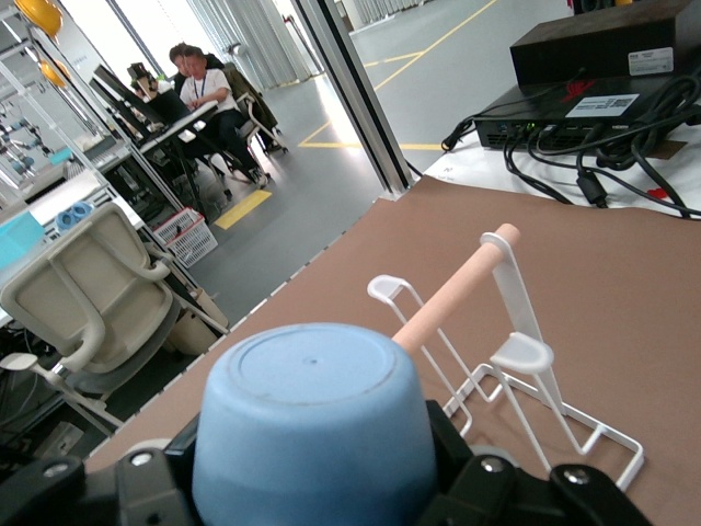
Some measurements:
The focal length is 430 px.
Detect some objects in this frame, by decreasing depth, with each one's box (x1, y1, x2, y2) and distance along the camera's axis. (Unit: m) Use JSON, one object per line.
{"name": "white plastic basket", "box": [154, 207, 218, 267], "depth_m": 3.078}
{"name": "light blue box", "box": [0, 211, 45, 268], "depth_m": 1.717}
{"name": "beige office chair", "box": [0, 204, 227, 435], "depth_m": 1.310}
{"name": "black cable", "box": [503, 132, 573, 205], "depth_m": 0.650}
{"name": "black cable", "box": [575, 125, 608, 208], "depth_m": 0.490}
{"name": "black cable", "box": [631, 141, 690, 218], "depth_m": 0.401}
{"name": "white wire cup rack", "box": [367, 225, 644, 491], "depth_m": 0.187}

